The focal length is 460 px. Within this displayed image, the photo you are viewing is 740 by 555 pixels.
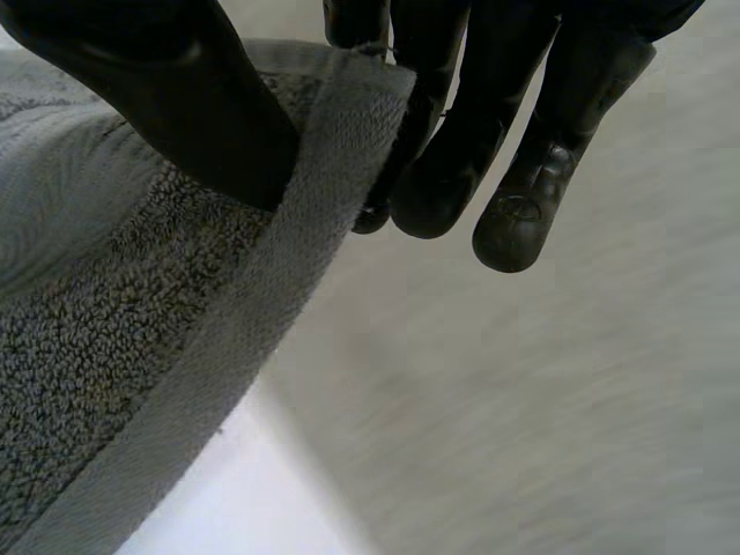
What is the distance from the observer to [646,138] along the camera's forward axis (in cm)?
47.8

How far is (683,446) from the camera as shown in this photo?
0.498 meters

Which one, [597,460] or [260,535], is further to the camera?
[597,460]

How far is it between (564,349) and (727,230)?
20.5cm

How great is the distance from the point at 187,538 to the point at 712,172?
60.6 centimetres

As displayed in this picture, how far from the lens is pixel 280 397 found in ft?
1.964

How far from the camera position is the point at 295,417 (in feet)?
1.959

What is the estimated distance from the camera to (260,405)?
55.8 centimetres

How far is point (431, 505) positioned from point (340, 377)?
197 mm

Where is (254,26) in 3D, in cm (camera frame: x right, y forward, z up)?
(-13.8, 56.1, 30.7)

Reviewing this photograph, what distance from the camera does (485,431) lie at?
1.785ft

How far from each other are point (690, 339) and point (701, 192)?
0.157 meters

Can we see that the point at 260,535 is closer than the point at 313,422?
Yes

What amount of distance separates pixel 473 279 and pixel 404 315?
0.093 metres

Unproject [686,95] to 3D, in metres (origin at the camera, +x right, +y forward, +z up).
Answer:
(0.332, 0.467, 0.185)

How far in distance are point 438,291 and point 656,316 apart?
236 millimetres

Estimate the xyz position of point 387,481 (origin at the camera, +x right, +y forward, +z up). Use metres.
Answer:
(0.028, 0.578, -0.265)

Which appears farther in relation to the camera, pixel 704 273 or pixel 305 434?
pixel 305 434

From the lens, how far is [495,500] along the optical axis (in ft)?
1.802

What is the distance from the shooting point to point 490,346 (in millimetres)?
533

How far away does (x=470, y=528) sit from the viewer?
22.03 inches
